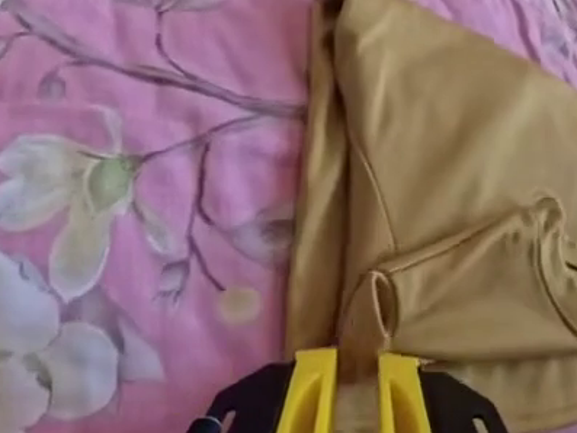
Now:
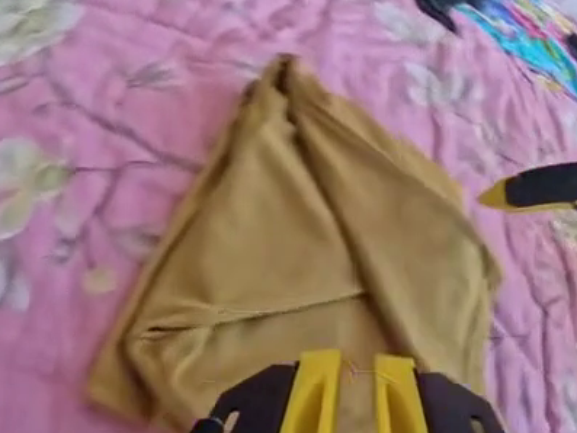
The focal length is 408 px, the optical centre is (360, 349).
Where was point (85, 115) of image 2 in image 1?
[116, 71]
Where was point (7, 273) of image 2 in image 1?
[113, 338]
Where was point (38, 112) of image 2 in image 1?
[46, 88]
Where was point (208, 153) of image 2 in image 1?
[308, 88]
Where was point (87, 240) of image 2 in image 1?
[200, 255]
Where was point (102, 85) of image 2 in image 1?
[120, 21]
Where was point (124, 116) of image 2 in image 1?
[173, 59]
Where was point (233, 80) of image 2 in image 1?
out of view
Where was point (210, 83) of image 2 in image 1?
out of view
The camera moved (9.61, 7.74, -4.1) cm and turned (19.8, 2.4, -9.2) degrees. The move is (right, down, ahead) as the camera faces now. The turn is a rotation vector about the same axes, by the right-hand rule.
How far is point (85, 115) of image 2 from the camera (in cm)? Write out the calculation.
In image 1: (116, 71)
Lens distortion: too large to triangulate
Estimated depth ≈ 23.7 cm
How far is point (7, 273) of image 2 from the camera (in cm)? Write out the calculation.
In image 1: (113, 338)
Lens distortion: too large to triangulate
Estimated depth ≈ 19.2 cm
